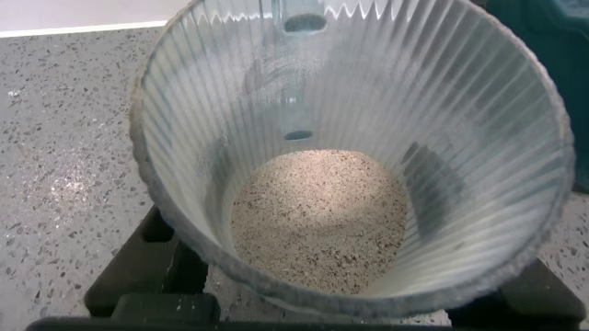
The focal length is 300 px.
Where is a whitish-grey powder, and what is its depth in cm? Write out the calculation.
Pixel: (319, 211)
Endpoints: (238, 198), (401, 236)
Size in the image = sqrt((401 - 238)**2 + (236 - 198)**2) = 167 px
True size ~ 8.1 cm
Distance = focal length * true size / size in the image = 300 * 8.1 / 167 = 14.6 cm
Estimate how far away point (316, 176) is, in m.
0.155
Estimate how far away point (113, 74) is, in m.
0.203
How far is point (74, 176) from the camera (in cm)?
16.3
